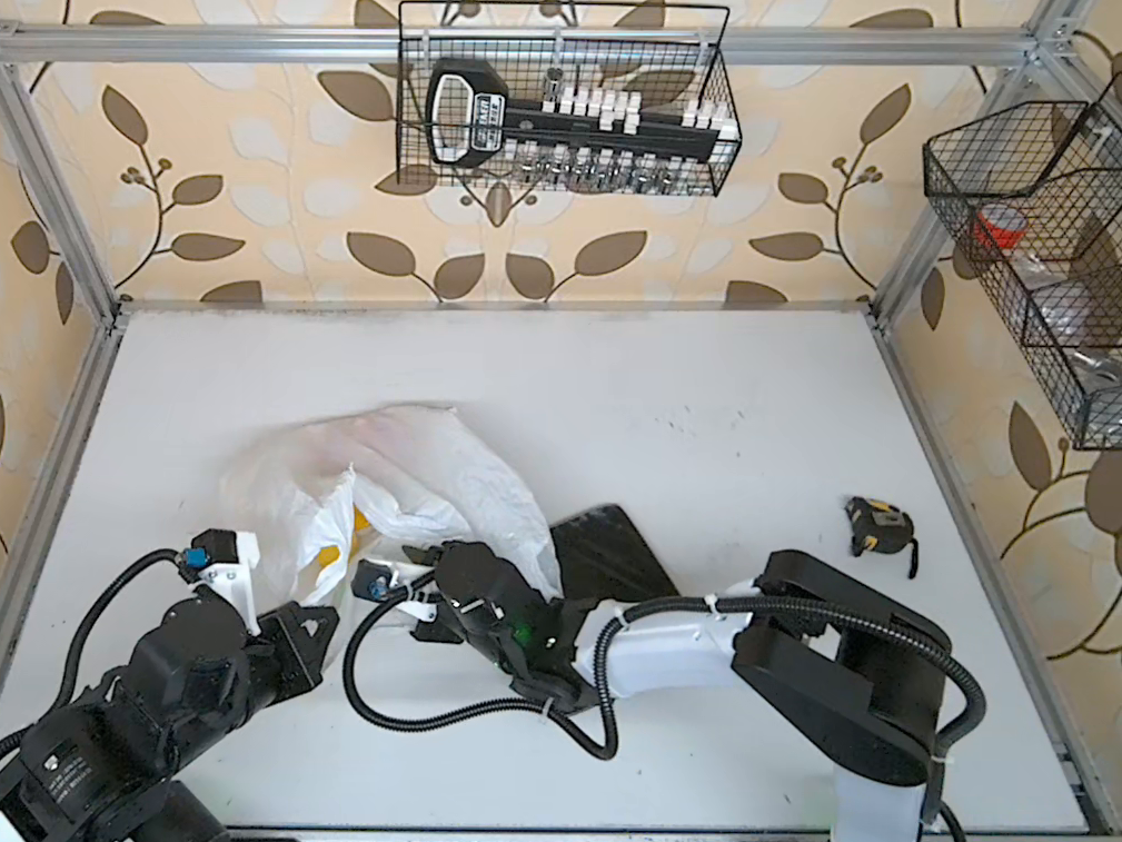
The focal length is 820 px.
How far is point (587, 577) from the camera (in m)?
0.95
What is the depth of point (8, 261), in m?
1.04
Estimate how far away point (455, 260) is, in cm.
120.2
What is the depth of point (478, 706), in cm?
67.3
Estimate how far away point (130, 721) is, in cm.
53.6
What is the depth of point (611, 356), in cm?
118.3
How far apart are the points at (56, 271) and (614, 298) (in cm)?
81.3
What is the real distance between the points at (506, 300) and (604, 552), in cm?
45.4
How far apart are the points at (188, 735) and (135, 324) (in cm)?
81.1
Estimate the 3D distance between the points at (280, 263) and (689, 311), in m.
0.61
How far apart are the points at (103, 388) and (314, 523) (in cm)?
58.3
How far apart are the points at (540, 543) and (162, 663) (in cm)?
37.6
